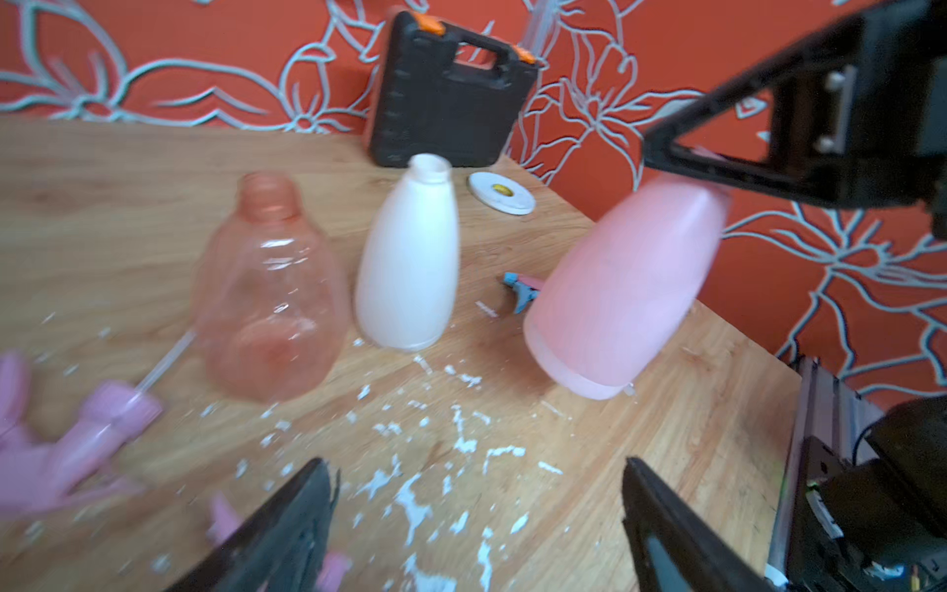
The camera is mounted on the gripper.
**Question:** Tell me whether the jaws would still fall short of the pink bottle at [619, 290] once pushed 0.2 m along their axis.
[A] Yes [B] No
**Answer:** [B]

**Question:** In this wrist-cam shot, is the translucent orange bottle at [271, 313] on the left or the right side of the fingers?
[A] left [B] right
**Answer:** [A]

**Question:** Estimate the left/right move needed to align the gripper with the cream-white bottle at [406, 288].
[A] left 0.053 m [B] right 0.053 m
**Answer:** [A]

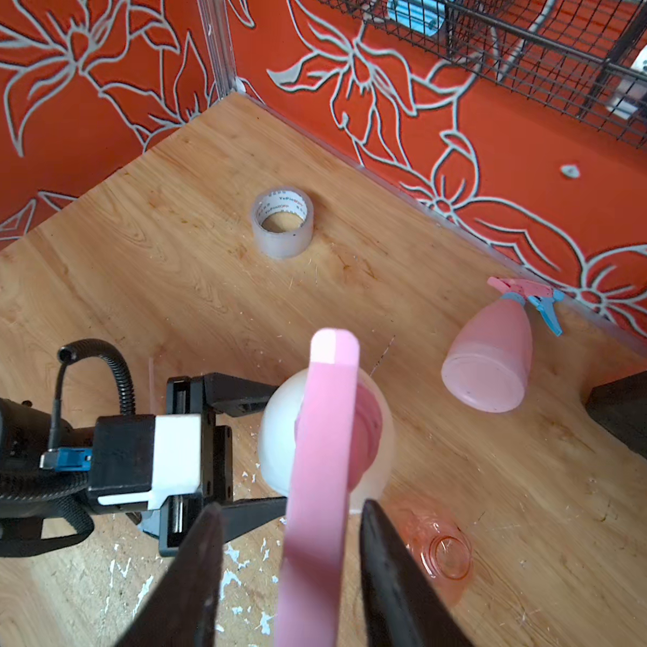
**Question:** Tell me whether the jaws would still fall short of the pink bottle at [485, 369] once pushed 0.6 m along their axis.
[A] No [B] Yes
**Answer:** [A]

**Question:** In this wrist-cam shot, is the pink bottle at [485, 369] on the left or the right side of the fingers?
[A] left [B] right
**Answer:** [B]

